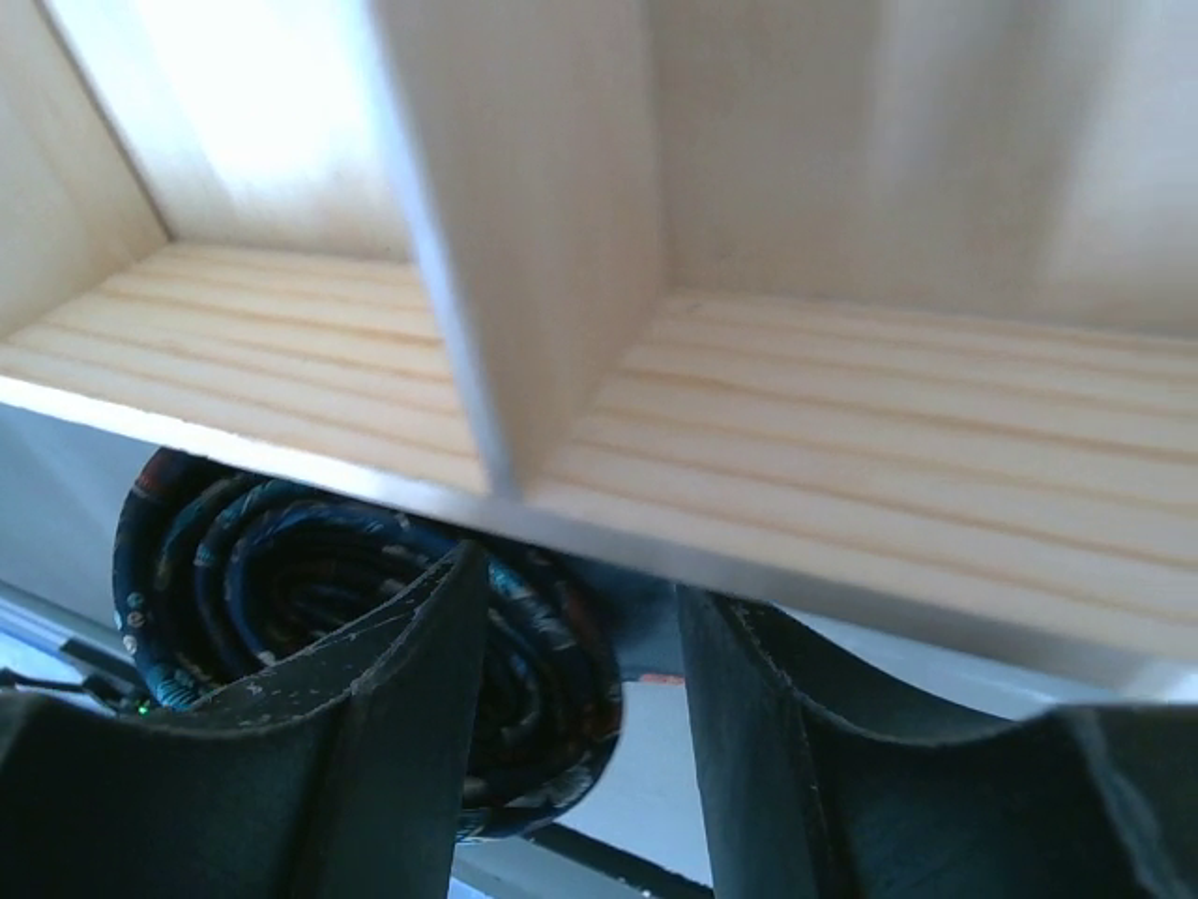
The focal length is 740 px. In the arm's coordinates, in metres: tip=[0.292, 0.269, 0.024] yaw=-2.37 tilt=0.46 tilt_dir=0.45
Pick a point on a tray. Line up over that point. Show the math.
Tray: at (526, 225)
Where the gripper would land: (599, 525)
Gap right in the image ≈ 0.009 m (measured parallel to the ground, though from here the point appears left of the landing spot)
Gap up in the image ≈ 0.084 m
Image right, in the arm's axes = (cos(yaw), sin(yaw)) = (cos(-2.37), sin(-2.37)) = (-0.717, -0.697)
Image up, in the arm's axes = (-sin(yaw), cos(yaw)) = (0.697, -0.717)
Move = gap right · image right + gap up · image up = 0.009 · (-0.717, -0.697) + 0.084 · (0.697, -0.717) = (0.052, -0.067) m
New position = tip + move = (0.292, 0.269) + (0.052, -0.067) = (0.344, 0.202) m
Length of the move = √(0.052² + (-0.067)²) = 0.085 m
Lined up before the move (within 0.02 m)? 0.085 ≥ 0.02, so no
